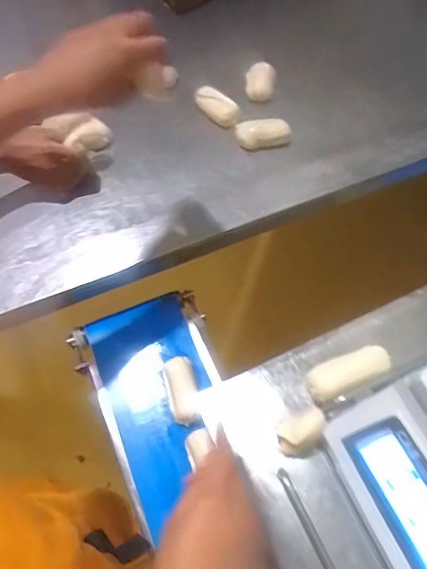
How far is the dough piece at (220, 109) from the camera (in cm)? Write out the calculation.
Endpoints: (196, 90), (238, 122)
Actual size ≈ 9.0 cm
Size in the image = √((238 − 196)² + (122 − 90)²) = 53 px
Focal length ≈ 440 px
Distance from the camera = focal length × actual size ÷ size in the image = 440 × 9.0 ÷ 53 = 74.7 cm
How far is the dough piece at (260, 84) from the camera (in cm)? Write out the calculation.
Endpoints: (261, 61), (261, 102)
Actual size ≈ 7.5 cm
Size in the image = 102 − 61 = 41 px
Distance from the camera = focal length × actual size ÷ size in the image = 440 × 7.5 ÷ 41 = 80.5 cm
